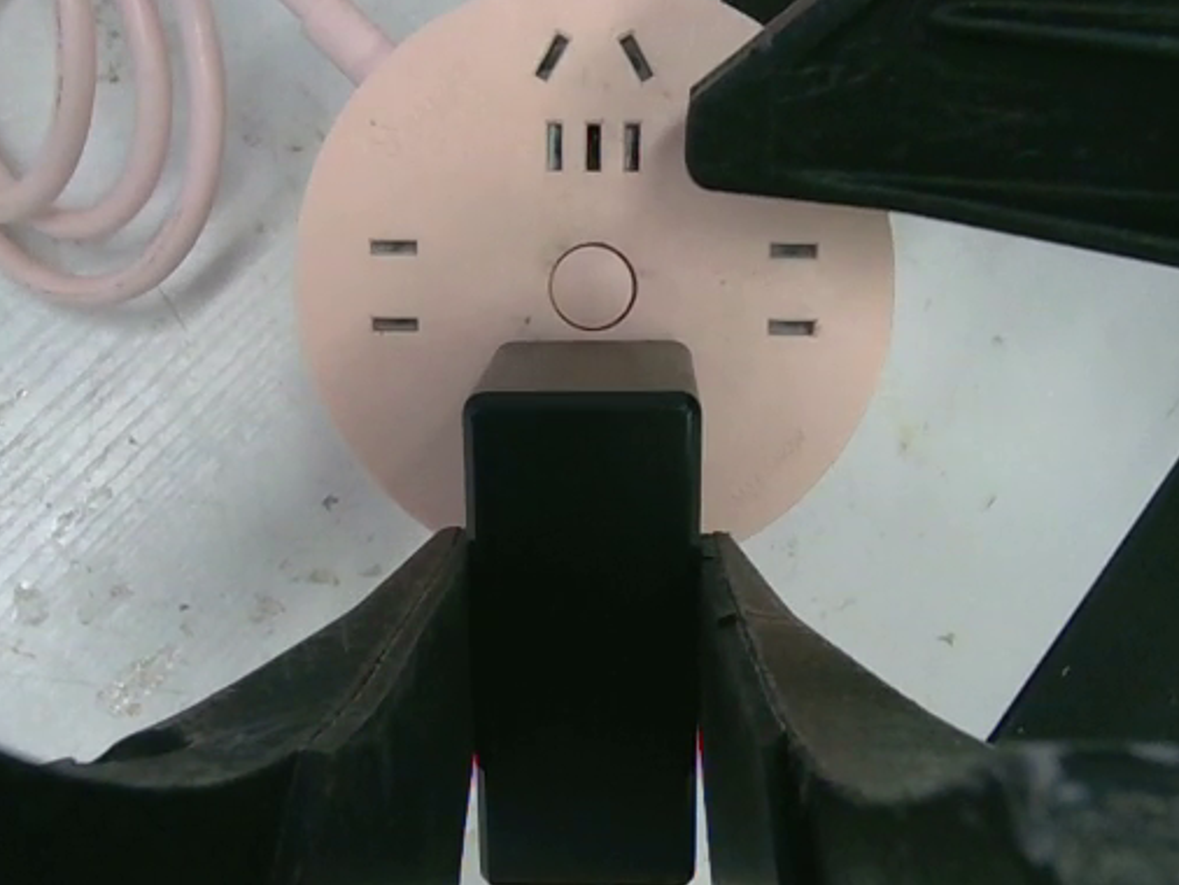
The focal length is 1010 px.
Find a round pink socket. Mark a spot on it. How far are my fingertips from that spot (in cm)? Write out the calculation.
Where the fingertips would meet: at (588, 551), depth ≈ 14.9 cm
Round pink socket: at (509, 220), depth ≈ 16.3 cm
Ahead = object depth - fingertip depth = 16.3 - 14.9 = 1.4 cm
Right of the fingertips ≈ -1.3 cm
Down from the fingertips ≈ -5.2 cm
Total distance = √(ahead² + right² + down²) = √(1.4² + (-1.3)² + (-5.2)²) = 5.5 cm
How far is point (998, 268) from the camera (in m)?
0.360
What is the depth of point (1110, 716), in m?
0.374
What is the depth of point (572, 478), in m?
0.126
